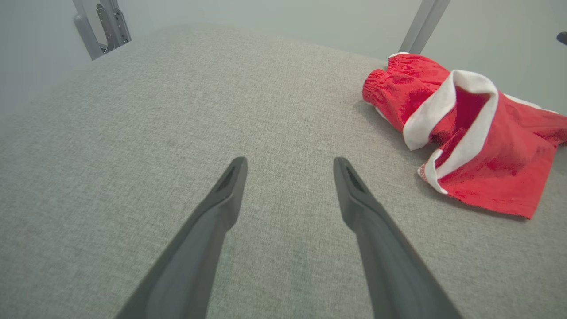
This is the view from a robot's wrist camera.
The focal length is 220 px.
Is the spot at pixel [312, 174] set back farther from the camera than the spot at pixel [178, 196]?
[A] Yes
[B] No
A
How far is the spot at pixel [114, 176] from the spot at pixel [312, 174]?
[A] 14 cm
[B] 9 cm
[C] 5 cm
A
Is the distance from the camera to the spot at pixel [462, 236] smaller than the distance from the camera to the spot at pixel [99, 301]?
[A] No
[B] Yes
A
